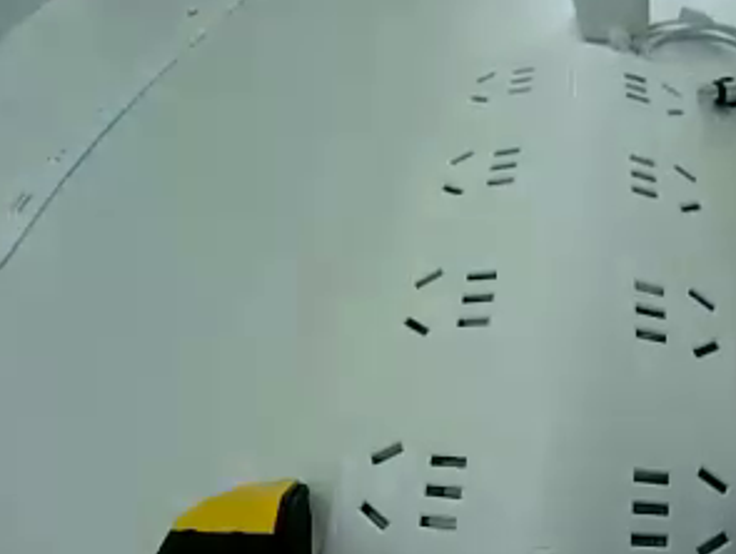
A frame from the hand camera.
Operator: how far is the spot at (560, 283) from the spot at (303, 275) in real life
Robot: 0.090 meters
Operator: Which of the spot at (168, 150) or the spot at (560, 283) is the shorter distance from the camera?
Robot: The spot at (560, 283)
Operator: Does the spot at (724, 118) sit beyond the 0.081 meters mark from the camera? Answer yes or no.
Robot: Yes
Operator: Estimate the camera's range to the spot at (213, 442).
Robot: 0.147 meters
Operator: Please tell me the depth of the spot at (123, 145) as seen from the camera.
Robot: 0.264 meters
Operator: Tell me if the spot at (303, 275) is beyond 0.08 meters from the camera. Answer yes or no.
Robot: Yes
